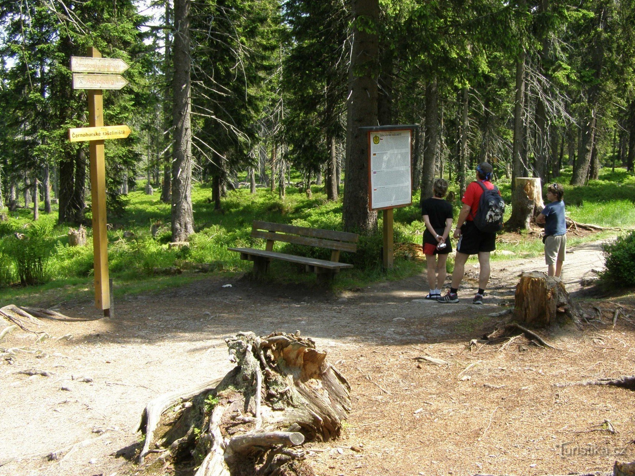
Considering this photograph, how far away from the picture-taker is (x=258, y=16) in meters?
22.3

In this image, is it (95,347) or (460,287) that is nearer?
(95,347)

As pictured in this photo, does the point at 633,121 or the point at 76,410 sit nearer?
the point at 76,410

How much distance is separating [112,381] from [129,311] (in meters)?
3.19

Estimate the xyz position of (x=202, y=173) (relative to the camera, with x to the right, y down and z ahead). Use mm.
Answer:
(-5217, -2957, 26522)

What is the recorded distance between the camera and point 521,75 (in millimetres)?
18626

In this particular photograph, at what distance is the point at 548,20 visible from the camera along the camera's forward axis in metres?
11.2

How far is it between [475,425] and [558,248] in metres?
5.01

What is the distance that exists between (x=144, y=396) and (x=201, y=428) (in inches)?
69.3

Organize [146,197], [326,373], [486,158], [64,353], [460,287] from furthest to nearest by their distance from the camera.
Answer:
[146,197]
[486,158]
[460,287]
[64,353]
[326,373]

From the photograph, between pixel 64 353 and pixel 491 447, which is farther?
pixel 64 353

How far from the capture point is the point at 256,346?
4353 millimetres

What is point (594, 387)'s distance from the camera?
15.5 feet

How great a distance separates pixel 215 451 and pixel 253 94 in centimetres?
2179

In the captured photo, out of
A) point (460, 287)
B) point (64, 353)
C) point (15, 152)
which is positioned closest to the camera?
point (64, 353)

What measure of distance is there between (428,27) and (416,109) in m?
10.1

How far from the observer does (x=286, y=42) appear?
17.8 meters

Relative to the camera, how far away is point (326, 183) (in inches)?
1112

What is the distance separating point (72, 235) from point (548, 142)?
21350 mm

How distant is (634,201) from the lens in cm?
1884

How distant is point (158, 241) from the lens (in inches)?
715

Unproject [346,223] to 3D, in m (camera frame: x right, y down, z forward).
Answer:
(0.60, -0.30, 11.90)

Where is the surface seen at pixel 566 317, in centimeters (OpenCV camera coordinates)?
(265, 85, 612)
